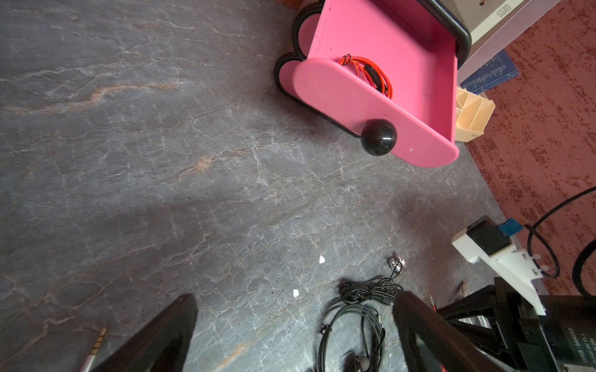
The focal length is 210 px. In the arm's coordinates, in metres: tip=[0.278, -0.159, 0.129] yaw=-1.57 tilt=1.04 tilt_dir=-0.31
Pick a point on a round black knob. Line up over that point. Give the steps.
Round black knob: pixel (379, 133)
Spot straight below the gripper: (234, 304)
Offset right in the picture ≈ 0.077 m
Offset up in the picture ≈ 0.119 m
Picture right, in the arm's axes = (cos(yaw), sin(yaw)) = (cos(-1.57), sin(-1.57)) = (0.001, -1.000)
Picture up, in the arm's axes = (-sin(yaw), cos(yaw)) = (1.000, 0.001)
Move = offset right × picture right + offset up × picture up = 0.077 × (0.001, -1.000) + 0.119 × (1.000, 0.001) = (0.119, -0.077) m
Goal = tip + move = (0.278, -0.159) + (0.119, -0.077) = (0.397, -0.236) m
Length of the move = √(0.119² + (-0.077)²) = 0.142 m
Lined up to begin with (within 0.02 m)? 0.142 ≥ 0.02, so no
